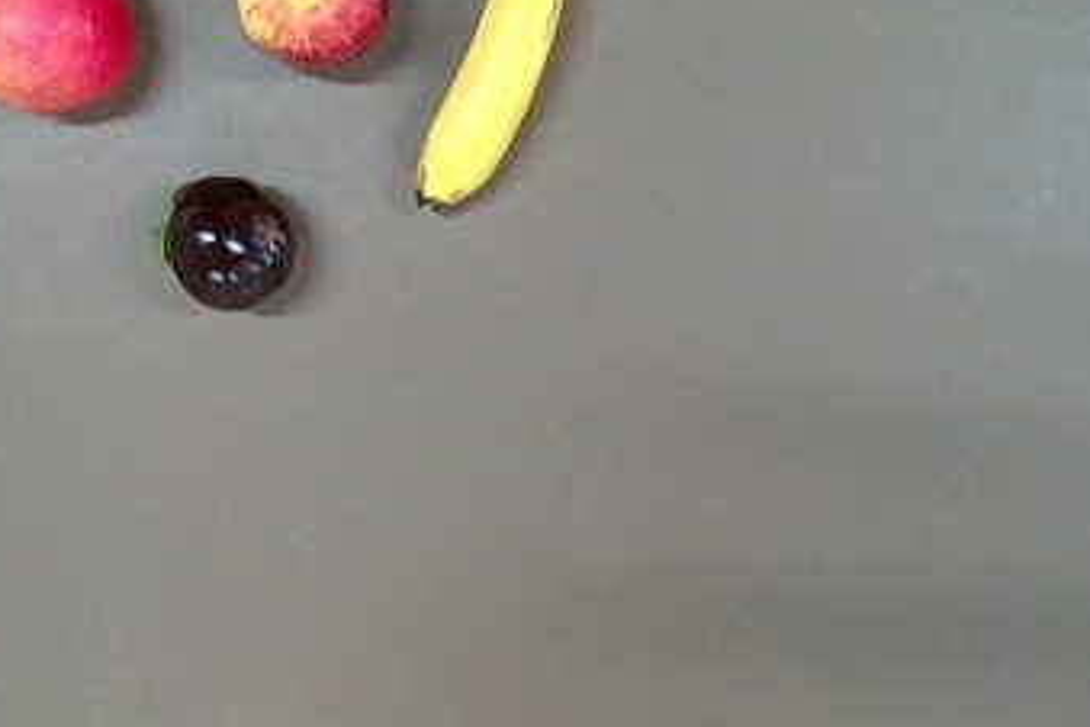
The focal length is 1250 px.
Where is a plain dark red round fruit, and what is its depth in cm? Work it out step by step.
Location: (229, 239)
Endpoints: (162, 244), (294, 244)
Size in pixels = 294 - 162 = 132 px
Real size ≈ 5.9 cm
Depth = focal length × real size / size in pixels = 1250 × 5.9 / 132 = 55.9 cm
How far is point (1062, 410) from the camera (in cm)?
59.7
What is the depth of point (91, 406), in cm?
62.6
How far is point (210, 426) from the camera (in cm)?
62.5
